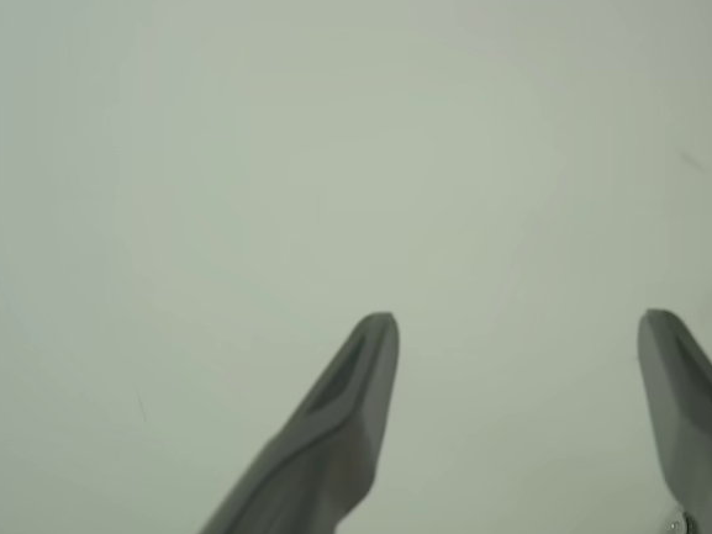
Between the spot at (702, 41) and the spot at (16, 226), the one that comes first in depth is the spot at (702, 41).
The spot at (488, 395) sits 81.6 cm from the camera.
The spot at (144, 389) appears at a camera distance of 84.4 cm.
